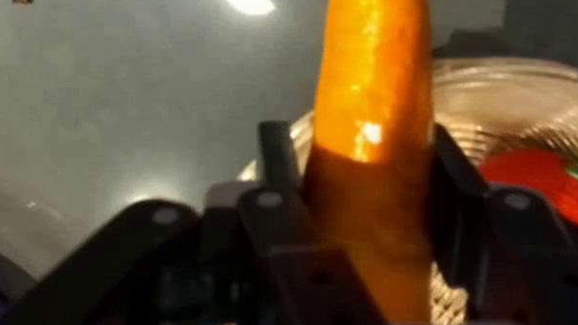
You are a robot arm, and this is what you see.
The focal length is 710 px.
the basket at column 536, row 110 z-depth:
23.7 cm
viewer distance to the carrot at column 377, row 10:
15.8 cm
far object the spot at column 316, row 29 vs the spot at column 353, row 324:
The spot at column 316, row 29
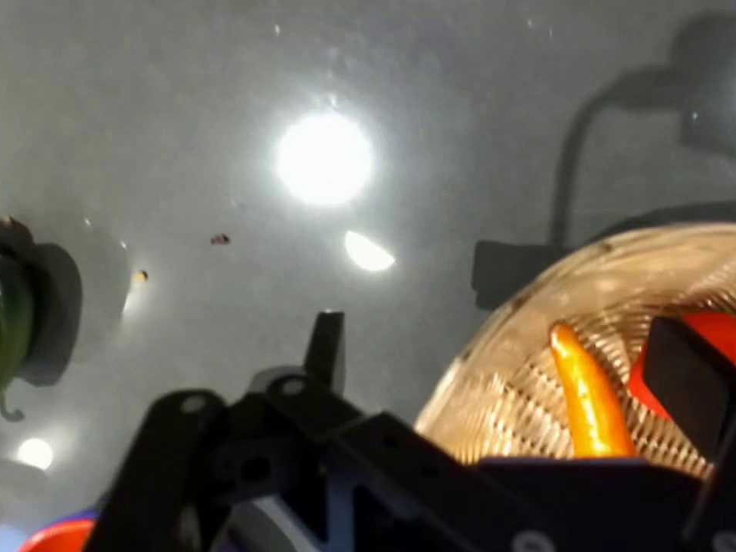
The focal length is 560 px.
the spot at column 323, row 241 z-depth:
26.6 cm
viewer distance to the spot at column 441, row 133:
24.2 cm
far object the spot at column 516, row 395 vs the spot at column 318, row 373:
The spot at column 516, row 395
